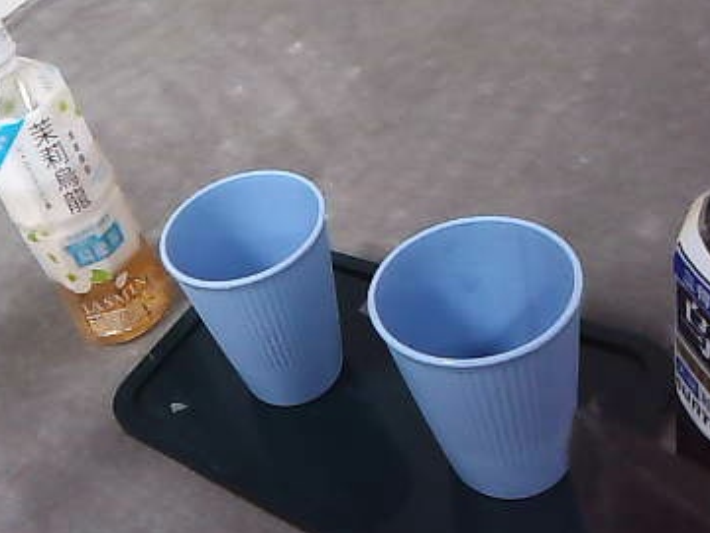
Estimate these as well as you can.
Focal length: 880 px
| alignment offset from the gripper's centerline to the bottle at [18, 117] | Left 11 centimeters / down 4 centimeters. |
